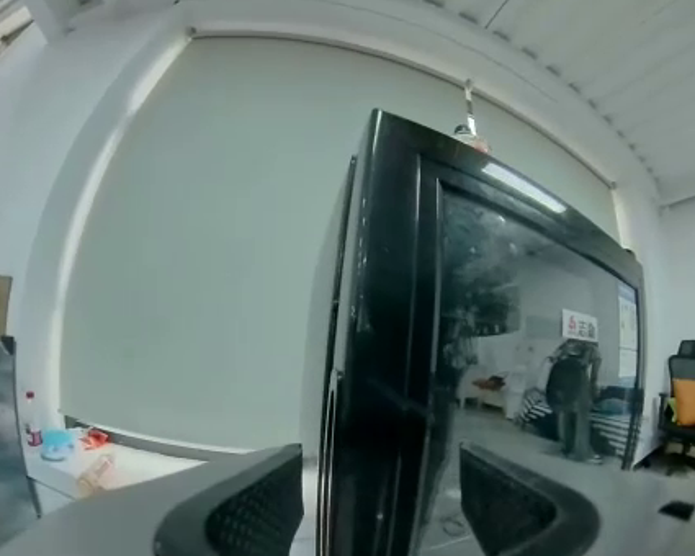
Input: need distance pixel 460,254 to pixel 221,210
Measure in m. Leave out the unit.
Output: 1.010
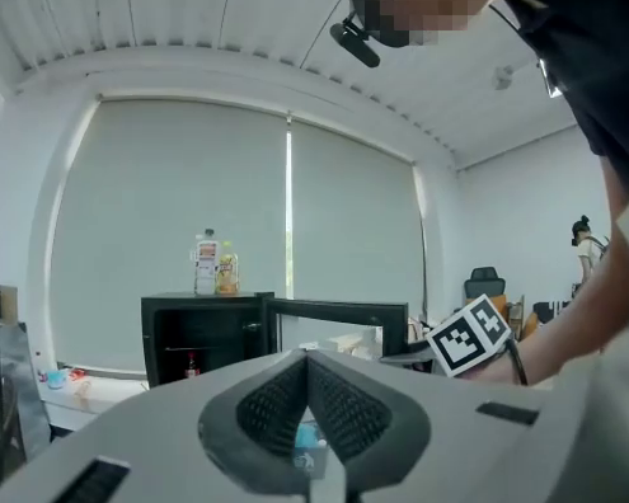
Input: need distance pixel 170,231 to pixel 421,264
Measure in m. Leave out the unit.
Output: 2.460
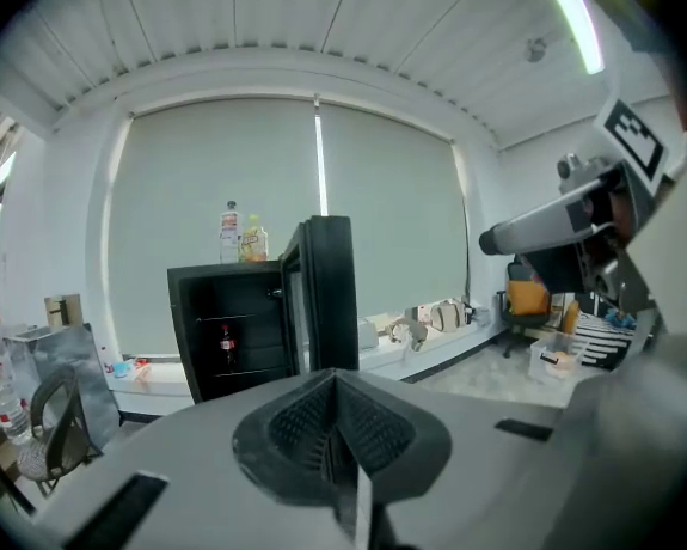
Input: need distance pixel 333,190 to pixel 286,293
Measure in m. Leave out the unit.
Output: 1.128
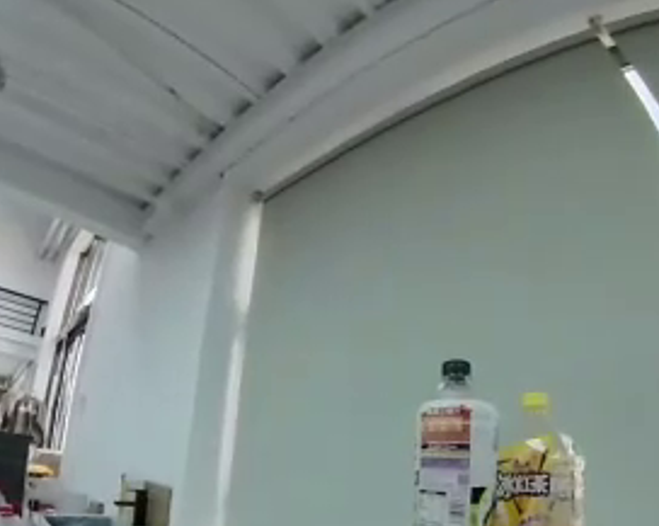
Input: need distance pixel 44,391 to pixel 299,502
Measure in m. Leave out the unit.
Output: 5.494
